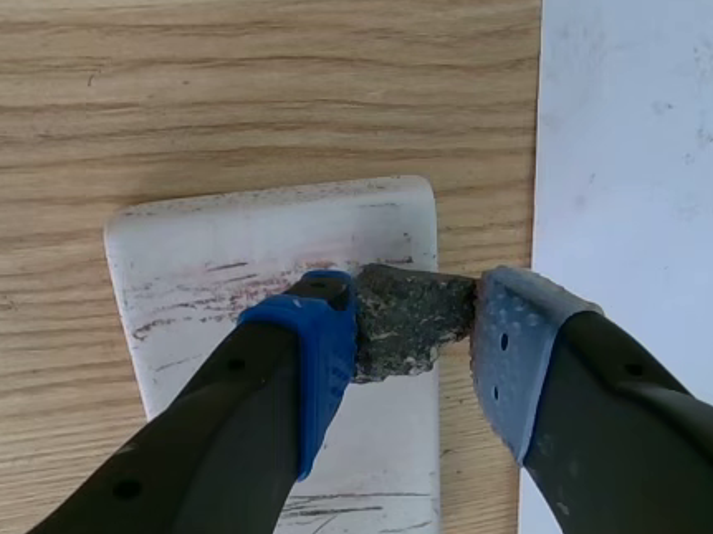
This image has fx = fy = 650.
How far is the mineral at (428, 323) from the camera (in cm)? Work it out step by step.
Actual size ~ 2.3 cm
Opposite edges: (358, 323), (473, 323)
Size in the image = 473 - 358 = 115 px
Distance = focal length * actual size / size in the image = 650 * 2.3 / 115 = 13.0 cm
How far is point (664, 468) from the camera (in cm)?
8.2
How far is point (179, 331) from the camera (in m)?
0.12
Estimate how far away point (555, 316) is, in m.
0.10
